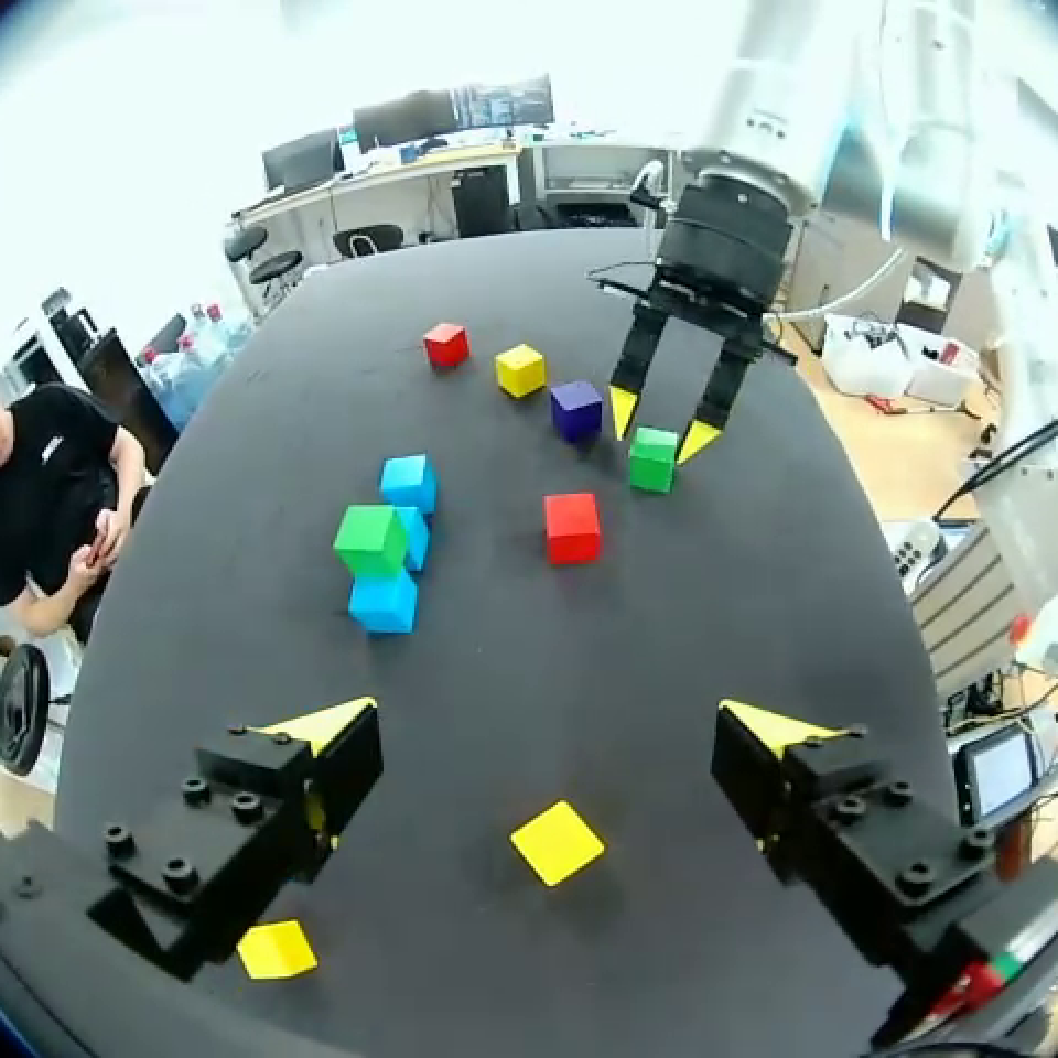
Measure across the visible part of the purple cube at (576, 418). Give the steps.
True span ≈ 4.8 cm
Edges: (576, 382), (576, 444)
Apparent span = 444 - 382 = 62 px
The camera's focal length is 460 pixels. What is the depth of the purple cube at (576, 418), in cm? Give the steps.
Distance = focal length · true span / apparent span = 460 · 4.8 / 62 = 35.6 cm
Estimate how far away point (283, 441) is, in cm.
38.3
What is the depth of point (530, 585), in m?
0.281
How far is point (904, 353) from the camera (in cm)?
138.1
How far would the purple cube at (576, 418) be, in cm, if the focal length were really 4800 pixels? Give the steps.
Distance = focal length · true span / apparent span = 4800 · 4.8 / 62 = 371.6 cm
